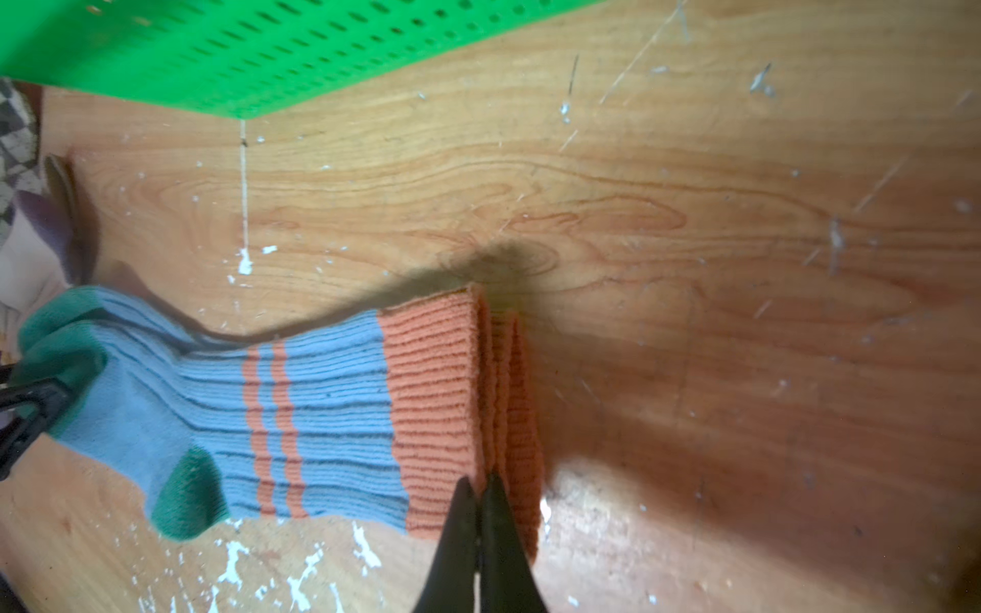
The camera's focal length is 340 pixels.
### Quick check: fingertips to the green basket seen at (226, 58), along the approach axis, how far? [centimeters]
approximately 6.8 centimeters

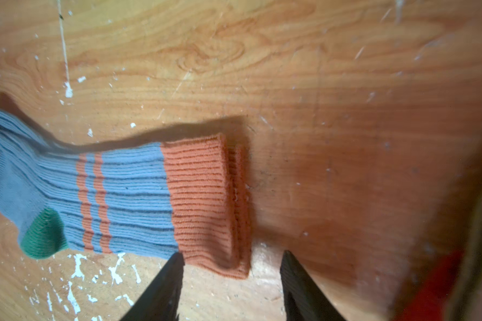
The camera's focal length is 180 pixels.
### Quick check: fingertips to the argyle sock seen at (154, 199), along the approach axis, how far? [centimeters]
approximately 3.8 centimeters

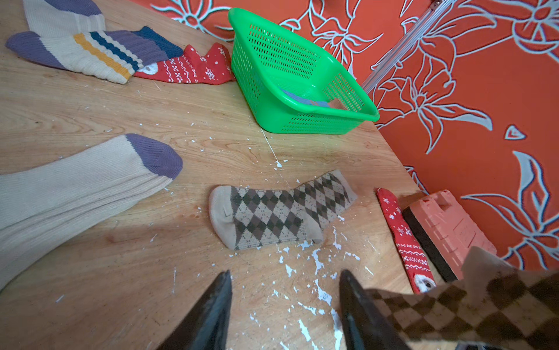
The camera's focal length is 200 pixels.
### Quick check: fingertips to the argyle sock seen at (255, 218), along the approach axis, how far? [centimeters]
approximately 14.1 centimeters

